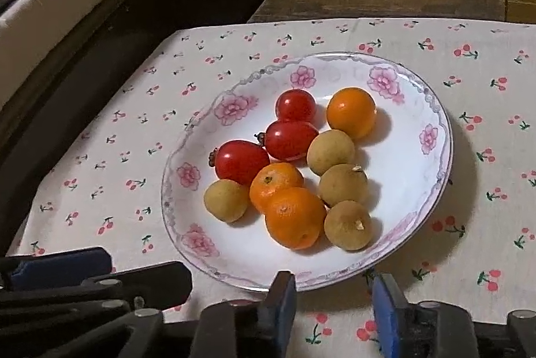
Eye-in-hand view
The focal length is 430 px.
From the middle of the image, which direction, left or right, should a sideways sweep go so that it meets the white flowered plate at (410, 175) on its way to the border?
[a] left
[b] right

b

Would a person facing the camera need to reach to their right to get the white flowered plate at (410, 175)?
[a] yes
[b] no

b

